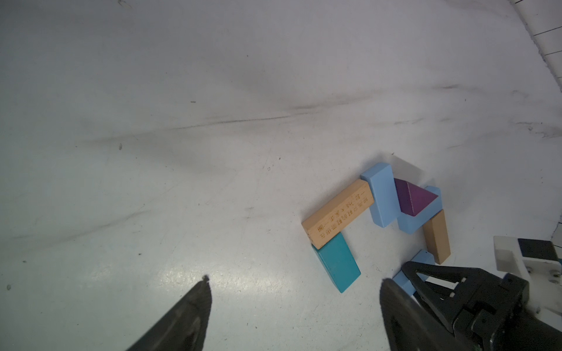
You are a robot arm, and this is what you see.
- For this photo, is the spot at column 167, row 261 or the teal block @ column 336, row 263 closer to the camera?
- the spot at column 167, row 261
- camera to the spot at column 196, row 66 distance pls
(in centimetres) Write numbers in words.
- thirteen centimetres
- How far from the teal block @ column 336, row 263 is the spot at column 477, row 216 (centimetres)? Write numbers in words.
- twenty-eight centimetres
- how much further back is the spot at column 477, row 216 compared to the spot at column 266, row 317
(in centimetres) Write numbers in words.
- twelve centimetres
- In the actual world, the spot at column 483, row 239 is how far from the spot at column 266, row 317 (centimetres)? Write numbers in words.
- thirty-nine centimetres
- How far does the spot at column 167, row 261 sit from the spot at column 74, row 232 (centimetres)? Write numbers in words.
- six centimetres
